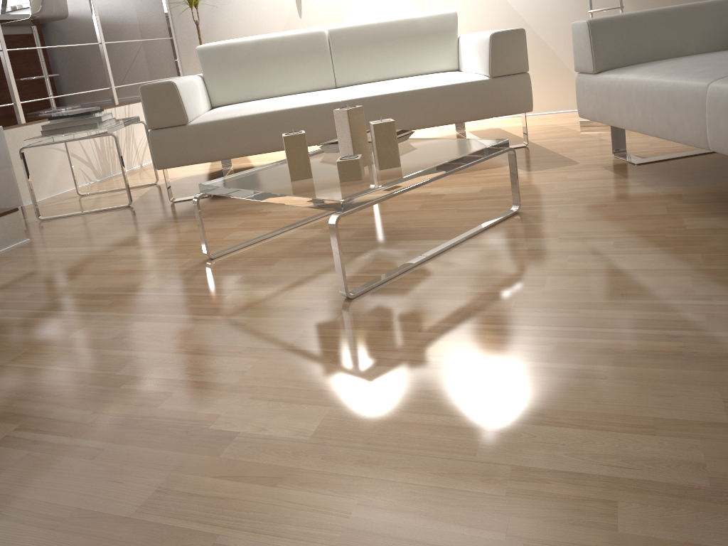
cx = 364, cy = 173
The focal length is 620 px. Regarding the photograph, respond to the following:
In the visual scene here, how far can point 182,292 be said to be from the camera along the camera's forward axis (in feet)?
5.82

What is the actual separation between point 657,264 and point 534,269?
0.93 ft

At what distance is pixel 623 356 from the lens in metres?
1.12

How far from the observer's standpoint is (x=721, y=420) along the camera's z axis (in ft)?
3.00

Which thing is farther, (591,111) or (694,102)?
(591,111)

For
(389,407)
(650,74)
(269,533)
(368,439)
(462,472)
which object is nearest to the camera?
(269,533)

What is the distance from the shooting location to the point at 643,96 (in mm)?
1995

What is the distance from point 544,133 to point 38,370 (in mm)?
2681

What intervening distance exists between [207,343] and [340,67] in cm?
222

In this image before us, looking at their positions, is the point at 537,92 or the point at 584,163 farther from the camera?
the point at 537,92

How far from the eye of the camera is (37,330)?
166cm

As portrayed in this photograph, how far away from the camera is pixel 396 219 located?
218 cm

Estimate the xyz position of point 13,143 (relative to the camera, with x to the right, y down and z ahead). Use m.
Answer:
(-1.96, -0.16, 3.48)

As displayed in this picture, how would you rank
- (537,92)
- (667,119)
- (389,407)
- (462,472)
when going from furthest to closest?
(537,92)
(667,119)
(389,407)
(462,472)

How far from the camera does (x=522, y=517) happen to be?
2.59 ft

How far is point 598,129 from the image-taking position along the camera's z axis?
326 cm

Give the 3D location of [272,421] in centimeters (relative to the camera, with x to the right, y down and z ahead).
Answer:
(-16, 43, 108)

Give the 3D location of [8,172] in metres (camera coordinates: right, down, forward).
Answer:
(-1.77, 0.00, 3.09)

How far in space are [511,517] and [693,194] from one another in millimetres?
1497

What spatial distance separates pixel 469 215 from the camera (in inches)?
82.7

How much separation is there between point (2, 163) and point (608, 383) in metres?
3.01

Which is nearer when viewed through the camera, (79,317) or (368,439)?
(368,439)

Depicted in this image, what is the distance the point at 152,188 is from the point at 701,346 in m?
2.96
